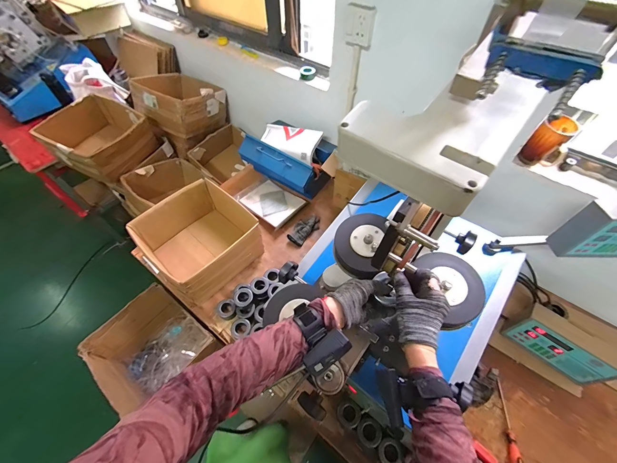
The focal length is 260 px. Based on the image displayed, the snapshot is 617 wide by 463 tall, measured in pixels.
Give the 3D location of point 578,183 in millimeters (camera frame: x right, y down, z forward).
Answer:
(709, -127, 694)

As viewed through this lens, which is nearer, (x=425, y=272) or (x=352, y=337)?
(x=425, y=272)

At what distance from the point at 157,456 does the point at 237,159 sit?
5.016 ft

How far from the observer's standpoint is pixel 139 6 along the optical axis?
1453mm

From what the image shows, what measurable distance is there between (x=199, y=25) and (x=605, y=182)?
5.748ft

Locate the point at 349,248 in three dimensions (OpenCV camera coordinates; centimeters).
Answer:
(8.3, 3.5, 53.4)

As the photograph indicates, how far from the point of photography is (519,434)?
699 mm

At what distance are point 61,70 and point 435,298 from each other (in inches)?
76.06

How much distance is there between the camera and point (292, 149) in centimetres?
107.6

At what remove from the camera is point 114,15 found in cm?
139.5

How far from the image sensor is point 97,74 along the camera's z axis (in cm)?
133.8

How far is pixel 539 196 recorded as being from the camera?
2.358ft

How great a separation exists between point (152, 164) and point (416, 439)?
4.666ft

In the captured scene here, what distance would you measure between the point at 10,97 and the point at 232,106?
113.6cm

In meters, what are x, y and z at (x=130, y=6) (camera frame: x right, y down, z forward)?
(-0.969, -1.223, 1.439)

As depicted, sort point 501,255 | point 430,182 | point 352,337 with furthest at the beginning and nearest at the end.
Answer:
point 501,255
point 352,337
point 430,182

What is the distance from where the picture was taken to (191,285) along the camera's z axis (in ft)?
2.547

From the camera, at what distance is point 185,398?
1.006 ft

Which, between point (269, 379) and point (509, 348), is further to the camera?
point (509, 348)

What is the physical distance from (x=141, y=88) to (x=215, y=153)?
433 millimetres

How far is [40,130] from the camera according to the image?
1138 millimetres

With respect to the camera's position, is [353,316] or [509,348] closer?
[353,316]

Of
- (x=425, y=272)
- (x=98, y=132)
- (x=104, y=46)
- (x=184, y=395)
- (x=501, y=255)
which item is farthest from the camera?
(x=104, y=46)
